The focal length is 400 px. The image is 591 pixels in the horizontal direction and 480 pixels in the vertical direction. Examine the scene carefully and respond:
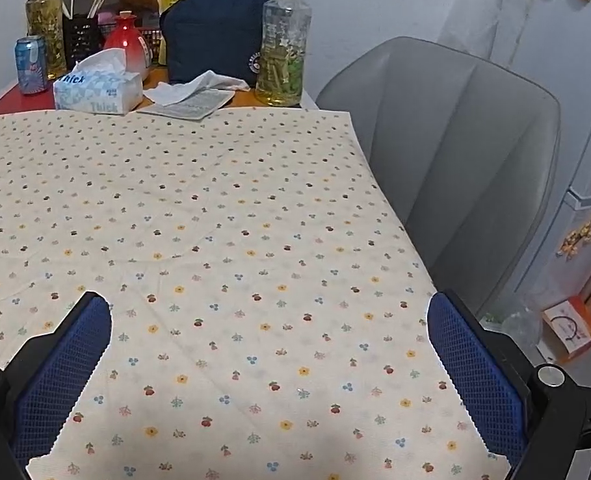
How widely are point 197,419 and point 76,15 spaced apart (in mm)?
885

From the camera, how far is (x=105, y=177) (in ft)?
1.442

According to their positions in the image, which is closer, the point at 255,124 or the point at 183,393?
the point at 183,393

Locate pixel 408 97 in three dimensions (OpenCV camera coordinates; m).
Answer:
(0.212, -0.256, 0.681)

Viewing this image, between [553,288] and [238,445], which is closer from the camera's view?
[238,445]

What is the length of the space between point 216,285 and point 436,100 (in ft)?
1.757

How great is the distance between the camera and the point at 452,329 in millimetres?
100

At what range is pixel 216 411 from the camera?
252 mm

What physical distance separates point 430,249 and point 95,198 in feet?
1.805

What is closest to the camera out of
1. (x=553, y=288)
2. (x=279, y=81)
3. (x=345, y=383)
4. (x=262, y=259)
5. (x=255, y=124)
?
(x=345, y=383)

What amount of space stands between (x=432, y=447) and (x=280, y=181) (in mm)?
346

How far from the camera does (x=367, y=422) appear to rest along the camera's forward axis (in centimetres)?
25.9

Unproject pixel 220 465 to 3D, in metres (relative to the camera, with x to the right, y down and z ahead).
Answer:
(-0.044, 0.145, 0.222)

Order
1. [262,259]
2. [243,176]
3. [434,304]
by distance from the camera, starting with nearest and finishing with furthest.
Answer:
[434,304]
[262,259]
[243,176]

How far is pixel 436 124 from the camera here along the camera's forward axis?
664 millimetres

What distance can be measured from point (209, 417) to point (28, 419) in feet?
0.663

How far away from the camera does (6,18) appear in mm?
741

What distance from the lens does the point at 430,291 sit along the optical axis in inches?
14.62

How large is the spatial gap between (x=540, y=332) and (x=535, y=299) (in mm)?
242

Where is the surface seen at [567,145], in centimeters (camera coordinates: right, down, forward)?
(76.7, -23.2, 90.9)

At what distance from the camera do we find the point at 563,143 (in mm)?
920

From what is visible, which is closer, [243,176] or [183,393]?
[183,393]

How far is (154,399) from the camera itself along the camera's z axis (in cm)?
25.0
